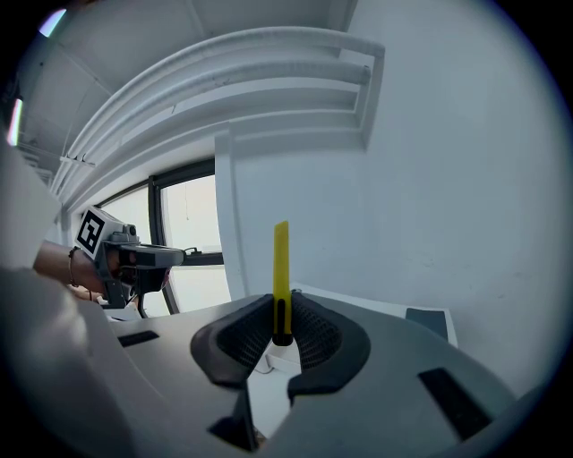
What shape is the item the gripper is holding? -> A long, thin strip
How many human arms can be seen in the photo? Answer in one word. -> One
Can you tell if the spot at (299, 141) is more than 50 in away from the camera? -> nope
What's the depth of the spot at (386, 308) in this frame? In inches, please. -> about 16.7 in
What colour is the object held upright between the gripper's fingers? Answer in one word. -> Yellow
